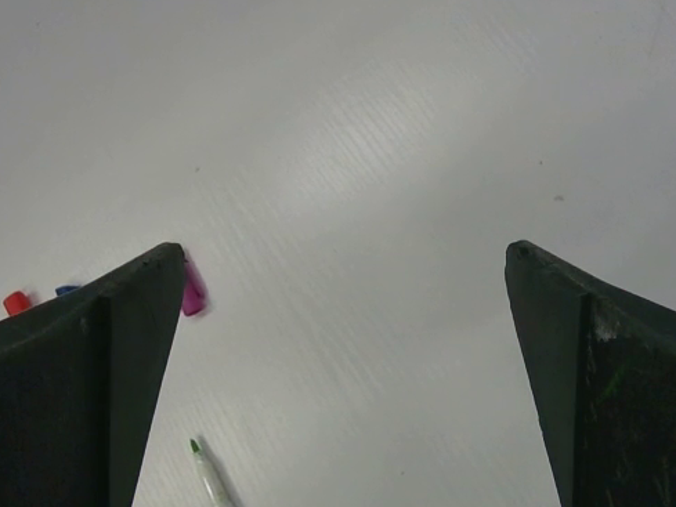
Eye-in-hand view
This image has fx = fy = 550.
Query: If this photo were flipped left to right, would the red cap near x=14, y=299 appear to the left or right of the pen near x=217, y=492?
Result: right
Query: Is the pen near x=217, y=492 farther from the left or right edge of the photo?
Result: right
Query: Within the frame, could more equal-width items be lined up side by side to the left of the red cap near x=14, y=299 than to its right?
Result: no
